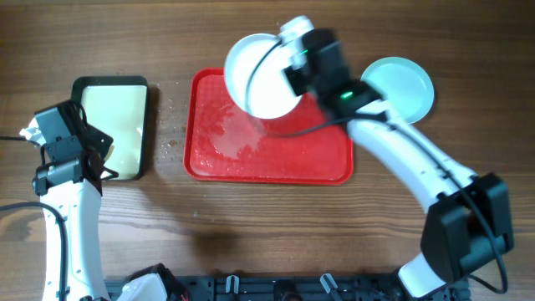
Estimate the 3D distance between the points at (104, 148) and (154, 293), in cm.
27.7
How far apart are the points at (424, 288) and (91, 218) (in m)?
0.513
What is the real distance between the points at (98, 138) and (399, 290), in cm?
61.8
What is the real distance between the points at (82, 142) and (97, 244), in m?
0.183
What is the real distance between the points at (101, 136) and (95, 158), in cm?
14.9
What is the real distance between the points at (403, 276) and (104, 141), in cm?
59.0
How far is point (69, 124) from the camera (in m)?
0.584
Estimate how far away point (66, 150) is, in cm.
57.3
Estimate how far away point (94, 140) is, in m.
0.701
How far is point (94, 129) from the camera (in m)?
0.697
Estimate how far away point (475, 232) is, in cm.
46.3
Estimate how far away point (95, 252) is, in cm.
47.6
